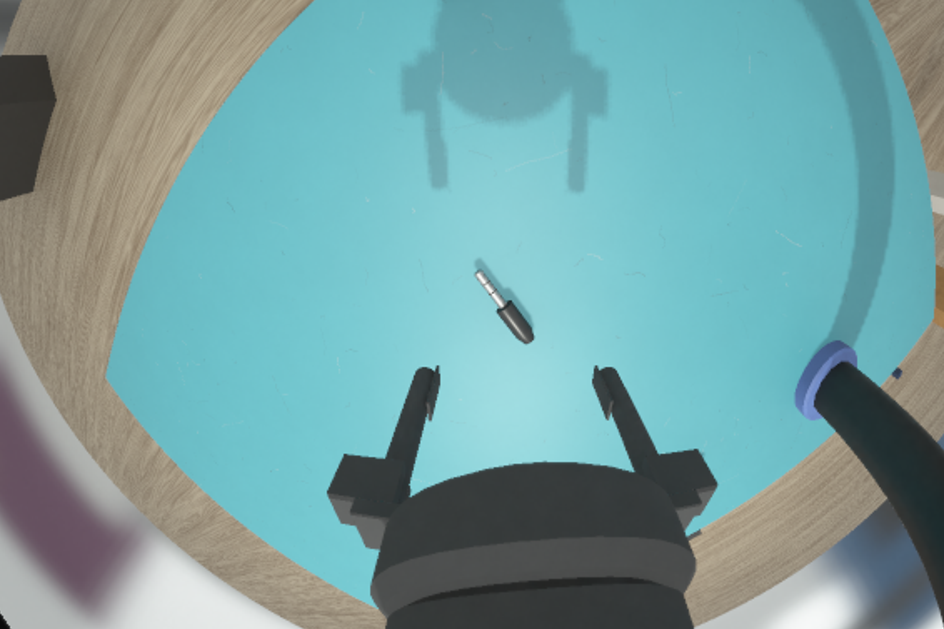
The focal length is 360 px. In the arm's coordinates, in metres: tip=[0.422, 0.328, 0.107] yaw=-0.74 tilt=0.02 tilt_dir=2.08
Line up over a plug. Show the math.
Plug: at (507, 311)
Spot straight below the gripper: (512, 304)
Error right in the picture: about -0.004 m
Error up in the picture: about -0.003 m
Picture right, in the arm's axes = (cos(yaw), sin(yaw)) = (cos(-0.74), sin(-0.74)) = (0.738, -0.674)
Picture up, in the arm's axes = (-sin(yaw), cos(yaw)) = (0.674, 0.738)
Move = error right * picture right + error up * picture up = -0.004 * (0.738, -0.674) + (-0.003) * (0.674, 0.738) = (-0.005, 0.000) m
Target = tip + move = (0.422, 0.328) + (-0.005, 0.000) = (0.417, 0.328) m
Length of the move = sqrt((-0.005)^2 + 0.000^2) = 0.005 m
Already lined up (within 0.02 m)? 0.005 < 0.02, so yes
